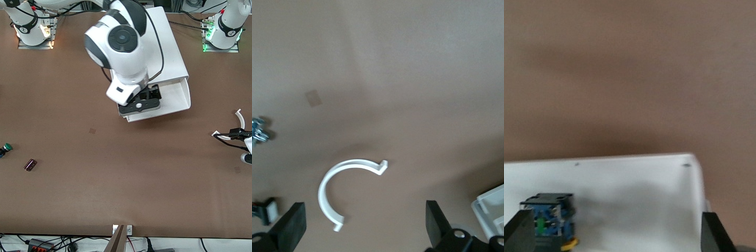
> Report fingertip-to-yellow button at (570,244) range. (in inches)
4.0
